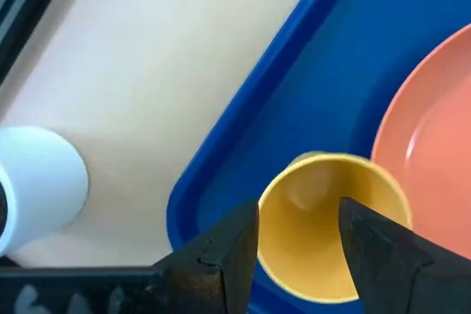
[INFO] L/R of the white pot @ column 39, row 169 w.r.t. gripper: left
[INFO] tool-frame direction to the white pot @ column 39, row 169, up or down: down
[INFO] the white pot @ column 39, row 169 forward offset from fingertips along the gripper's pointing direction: 11.1 cm
